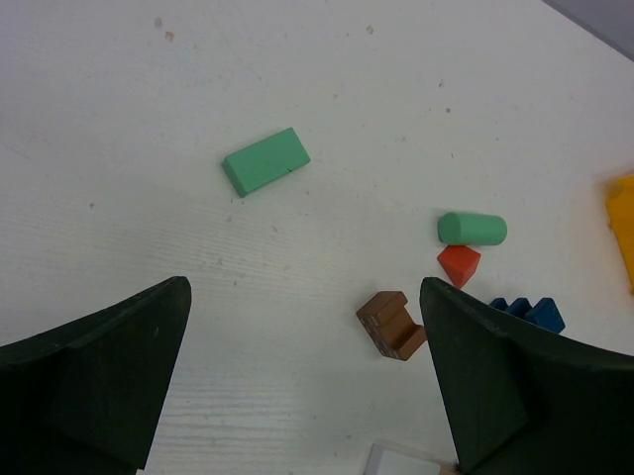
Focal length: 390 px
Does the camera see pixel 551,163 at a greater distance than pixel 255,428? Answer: yep
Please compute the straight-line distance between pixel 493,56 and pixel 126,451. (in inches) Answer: 19.3
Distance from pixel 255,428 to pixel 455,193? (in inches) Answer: 10.8
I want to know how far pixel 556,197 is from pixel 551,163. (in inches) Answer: 1.6
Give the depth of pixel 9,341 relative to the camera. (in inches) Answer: 8.4
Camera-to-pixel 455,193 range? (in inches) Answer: 14.8
